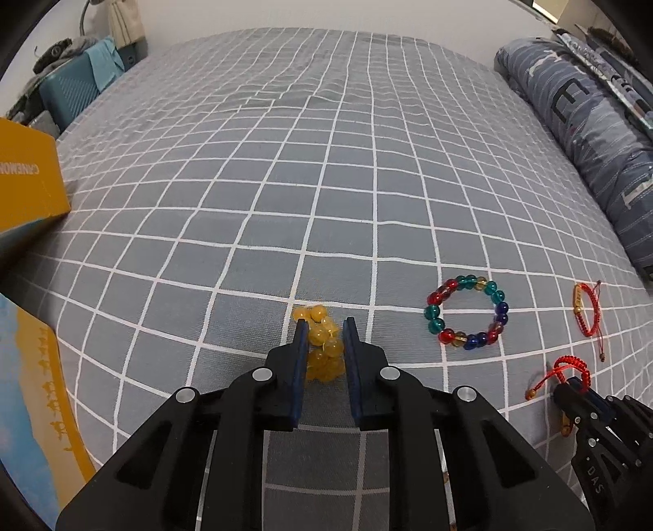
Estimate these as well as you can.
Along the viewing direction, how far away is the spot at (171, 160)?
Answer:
9.2 in
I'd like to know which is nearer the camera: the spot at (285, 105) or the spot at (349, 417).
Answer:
the spot at (349, 417)
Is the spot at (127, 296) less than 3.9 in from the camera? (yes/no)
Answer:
no
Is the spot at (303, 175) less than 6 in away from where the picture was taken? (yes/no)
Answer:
no
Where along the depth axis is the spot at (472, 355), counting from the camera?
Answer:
5.3 in
